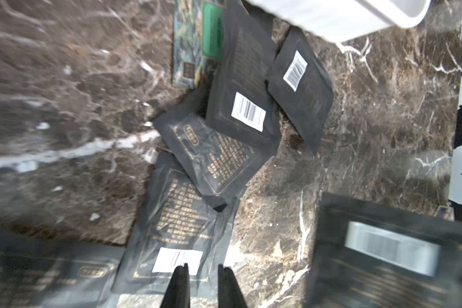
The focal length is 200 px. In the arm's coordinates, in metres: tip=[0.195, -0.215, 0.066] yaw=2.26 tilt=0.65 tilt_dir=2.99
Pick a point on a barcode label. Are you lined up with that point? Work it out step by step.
Barcode label: pixel (169, 258)
Spot straight below the gripper: (172, 236)
Gap right in the image ≈ -0.002 m
Gap up in the image ≈ -0.015 m
Image right, in the arm's axes = (cos(yaw), sin(yaw)) = (cos(2.26), sin(2.26)) = (-0.636, 0.772)
Image up, in the arm's axes = (-sin(yaw), cos(yaw)) = (-0.772, -0.636)
Move = gap right × image right + gap up × image up = -0.002 × (-0.636, 0.772) + (-0.015) × (-0.772, -0.636) = (0.013, 0.008) m
Target = tip + move = (0.195, -0.215) + (0.013, 0.008) = (0.208, -0.207) m
Distance to move = √(0.013² + 0.008²) = 0.015 m
Lined up (within 0.02 m)? 0.015 < 0.02, so yes
